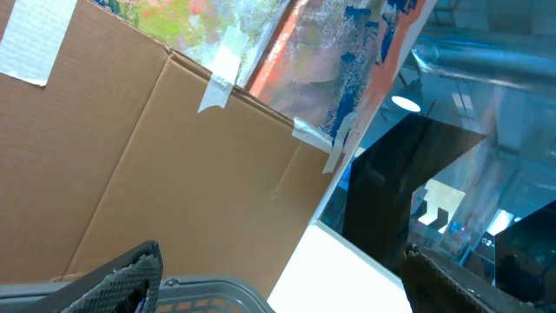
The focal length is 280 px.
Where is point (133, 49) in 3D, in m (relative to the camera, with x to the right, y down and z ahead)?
(-0.212, -0.155, 0.404)

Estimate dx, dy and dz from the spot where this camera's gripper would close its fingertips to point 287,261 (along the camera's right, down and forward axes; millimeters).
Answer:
(23, 298, 800)

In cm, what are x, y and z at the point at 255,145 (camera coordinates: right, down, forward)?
(-5.4, -2.5, 62.5)

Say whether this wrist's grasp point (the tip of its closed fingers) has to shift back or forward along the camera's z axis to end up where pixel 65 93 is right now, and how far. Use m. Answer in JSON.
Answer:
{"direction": "forward", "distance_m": 0.275}

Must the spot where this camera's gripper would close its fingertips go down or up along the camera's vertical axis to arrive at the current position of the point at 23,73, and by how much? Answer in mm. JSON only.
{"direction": "up", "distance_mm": 134}

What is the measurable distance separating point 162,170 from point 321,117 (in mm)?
418

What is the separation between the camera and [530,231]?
0.584 metres

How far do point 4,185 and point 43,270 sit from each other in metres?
0.160

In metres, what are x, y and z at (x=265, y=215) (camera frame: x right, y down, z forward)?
(-0.038, 0.152, 0.738)

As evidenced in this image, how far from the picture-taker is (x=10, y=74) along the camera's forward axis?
331mm

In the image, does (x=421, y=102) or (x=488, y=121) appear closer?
(x=488, y=121)

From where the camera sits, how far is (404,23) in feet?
2.673

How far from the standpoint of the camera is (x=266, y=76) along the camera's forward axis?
1.896 ft

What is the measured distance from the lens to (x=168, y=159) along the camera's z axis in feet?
1.649

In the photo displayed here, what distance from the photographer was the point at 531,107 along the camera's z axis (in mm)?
641

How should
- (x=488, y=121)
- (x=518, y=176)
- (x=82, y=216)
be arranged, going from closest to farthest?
(x=82, y=216) → (x=518, y=176) → (x=488, y=121)

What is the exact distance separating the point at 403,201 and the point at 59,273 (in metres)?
0.765

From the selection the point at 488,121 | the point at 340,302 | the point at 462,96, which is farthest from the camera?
the point at 340,302

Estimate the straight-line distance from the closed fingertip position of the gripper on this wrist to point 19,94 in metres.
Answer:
0.417

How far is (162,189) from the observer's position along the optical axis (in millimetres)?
518

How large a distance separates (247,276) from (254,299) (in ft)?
0.935

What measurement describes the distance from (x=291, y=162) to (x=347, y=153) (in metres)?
0.244

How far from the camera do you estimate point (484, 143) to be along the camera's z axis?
2.224 ft

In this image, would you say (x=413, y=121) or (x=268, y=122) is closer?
(x=268, y=122)

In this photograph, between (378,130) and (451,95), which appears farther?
(378,130)

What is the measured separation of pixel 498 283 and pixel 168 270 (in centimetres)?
70.5

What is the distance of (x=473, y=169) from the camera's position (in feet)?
2.223
